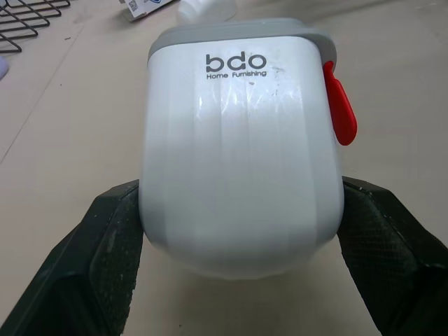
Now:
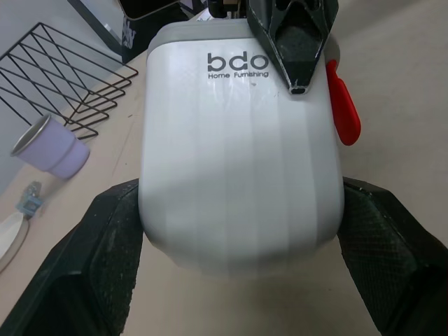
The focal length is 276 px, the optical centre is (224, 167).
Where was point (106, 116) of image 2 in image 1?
[35, 34]
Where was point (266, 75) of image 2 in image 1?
moved
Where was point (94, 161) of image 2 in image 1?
[15, 78]
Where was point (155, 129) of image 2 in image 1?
moved
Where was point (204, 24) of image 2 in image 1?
moved
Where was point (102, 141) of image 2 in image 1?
[27, 59]
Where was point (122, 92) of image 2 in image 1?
[58, 13]
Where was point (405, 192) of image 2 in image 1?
hidden
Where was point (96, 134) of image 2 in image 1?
[19, 50]
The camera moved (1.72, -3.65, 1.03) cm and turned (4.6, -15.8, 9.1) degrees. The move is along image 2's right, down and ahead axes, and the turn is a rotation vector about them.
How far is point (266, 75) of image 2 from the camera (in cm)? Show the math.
In image 1: it moved, so can't triangulate
Depth by eye ≈ 8.5 cm
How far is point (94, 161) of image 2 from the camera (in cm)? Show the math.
In image 1: (15, 78)
Lens distortion: small
Without the rotation = (15, 78) rotated by (-4.6, 15.8, -9.1) degrees = (111, 136)
Shift in y = 136 − 161 = -25 px
Pixels from centre = 136 − 167 = -31 px
Depth = (focal length × move down − pixels from centre × move ahead) / shift = (276 × (-3.65) − (-31) × 1.03) / (-25) = (-1007.4 − (-31.93)) / (-25) = -975.47 / (-25) = 39.0 cm
